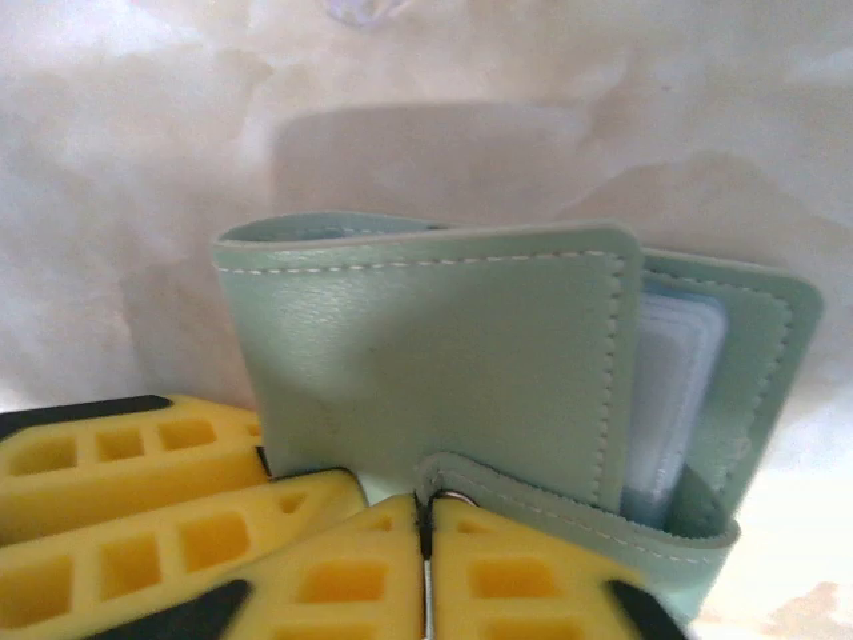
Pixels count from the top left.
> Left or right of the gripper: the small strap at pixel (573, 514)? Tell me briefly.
Right, judging by the image.
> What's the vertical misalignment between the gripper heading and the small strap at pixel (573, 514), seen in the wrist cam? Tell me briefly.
About 0.8 cm up.
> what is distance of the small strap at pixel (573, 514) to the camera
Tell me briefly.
About 8.5 cm from the camera.
